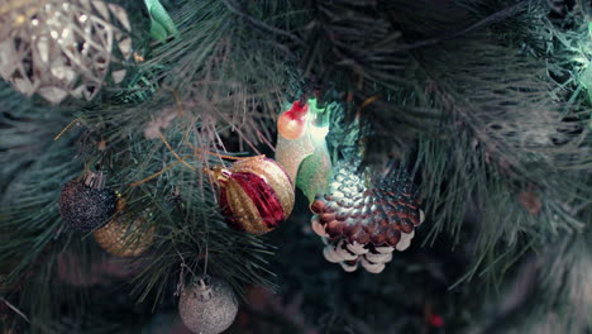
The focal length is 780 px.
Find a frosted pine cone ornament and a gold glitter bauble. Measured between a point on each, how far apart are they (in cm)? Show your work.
Frosted pine cone ornament: at (366, 218), depth ≈ 56.1 cm
Gold glitter bauble: at (125, 237), depth ≈ 58.5 cm
Offset in the image plane ≈ 17.9 cm
Depth offset = 58.5 - 56.1 = 2.4 cm
Distance = √(offset in the image plane² + depth offset²) = √(17.9² + 2.4²) = 18.1 cm
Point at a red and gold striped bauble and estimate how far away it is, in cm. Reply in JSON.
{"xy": [254, 194], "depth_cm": 56.3}
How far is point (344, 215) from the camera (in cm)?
56.4
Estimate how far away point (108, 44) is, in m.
0.467
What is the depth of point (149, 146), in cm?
57.1
